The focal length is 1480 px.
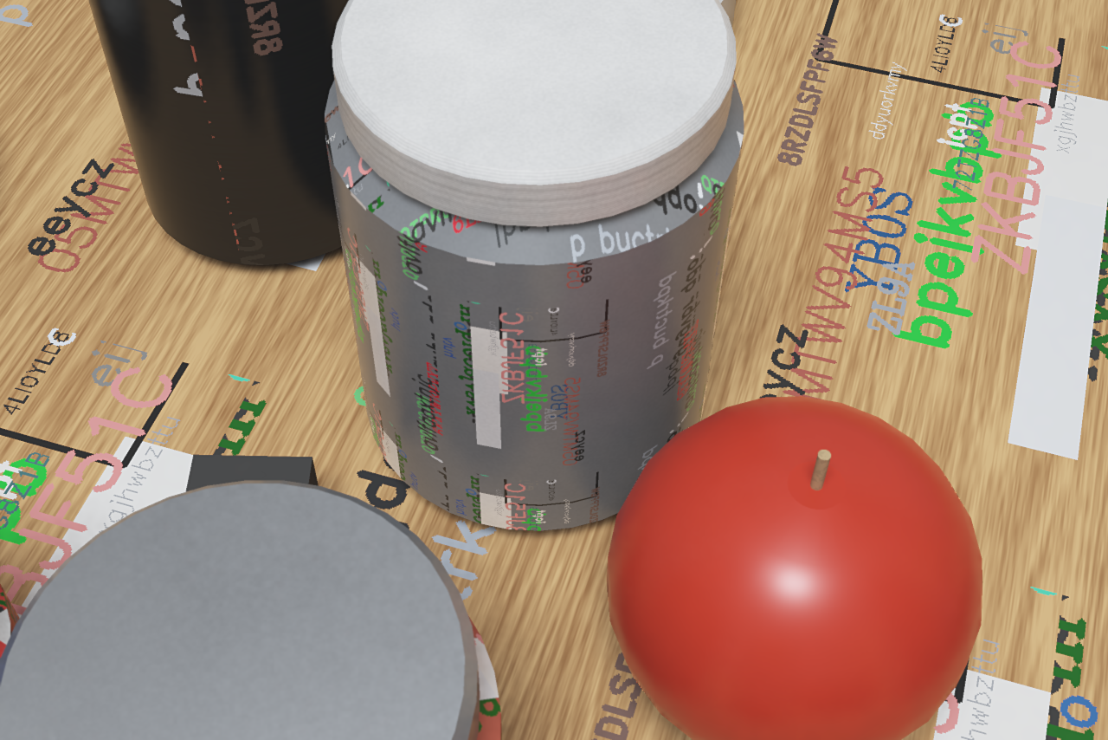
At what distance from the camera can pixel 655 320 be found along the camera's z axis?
310 millimetres

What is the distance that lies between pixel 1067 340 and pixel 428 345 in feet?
0.630

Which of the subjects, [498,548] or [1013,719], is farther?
[498,548]

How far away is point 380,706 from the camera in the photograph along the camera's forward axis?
0.230 metres

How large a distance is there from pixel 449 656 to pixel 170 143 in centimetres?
19.8

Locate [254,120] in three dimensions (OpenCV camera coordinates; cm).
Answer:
(-7.5, -6.3, 37.1)

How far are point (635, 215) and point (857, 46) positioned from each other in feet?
0.740

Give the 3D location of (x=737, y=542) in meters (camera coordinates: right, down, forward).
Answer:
(0.035, 0.033, 0.283)

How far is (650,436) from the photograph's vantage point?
1.130 feet

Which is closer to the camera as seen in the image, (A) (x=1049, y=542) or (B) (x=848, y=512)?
(B) (x=848, y=512)

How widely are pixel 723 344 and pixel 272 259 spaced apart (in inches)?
5.01

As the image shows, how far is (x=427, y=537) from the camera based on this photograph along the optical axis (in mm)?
364

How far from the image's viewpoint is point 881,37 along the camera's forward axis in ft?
1.593

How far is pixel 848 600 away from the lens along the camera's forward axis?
0.278 metres

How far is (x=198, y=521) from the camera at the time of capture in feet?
0.824

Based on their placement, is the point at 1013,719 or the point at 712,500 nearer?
the point at 712,500

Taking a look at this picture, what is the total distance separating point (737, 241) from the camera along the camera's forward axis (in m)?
0.428
